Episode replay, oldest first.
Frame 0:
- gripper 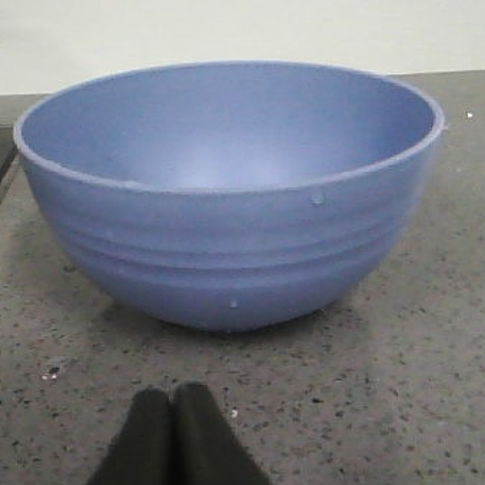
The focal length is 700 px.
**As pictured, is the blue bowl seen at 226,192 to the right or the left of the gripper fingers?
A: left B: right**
B

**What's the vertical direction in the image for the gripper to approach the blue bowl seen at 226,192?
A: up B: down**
A

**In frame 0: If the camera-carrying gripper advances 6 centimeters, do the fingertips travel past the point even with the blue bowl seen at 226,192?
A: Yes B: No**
B

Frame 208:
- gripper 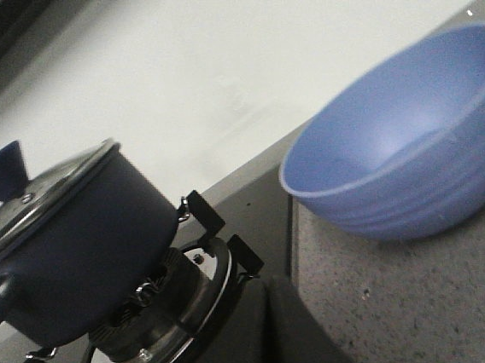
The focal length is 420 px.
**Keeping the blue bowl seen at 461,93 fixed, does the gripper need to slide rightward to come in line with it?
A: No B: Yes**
B

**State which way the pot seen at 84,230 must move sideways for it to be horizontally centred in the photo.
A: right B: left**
A

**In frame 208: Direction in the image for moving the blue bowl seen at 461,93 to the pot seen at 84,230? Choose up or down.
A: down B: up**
A

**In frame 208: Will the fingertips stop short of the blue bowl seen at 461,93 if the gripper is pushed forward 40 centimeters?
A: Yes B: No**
B

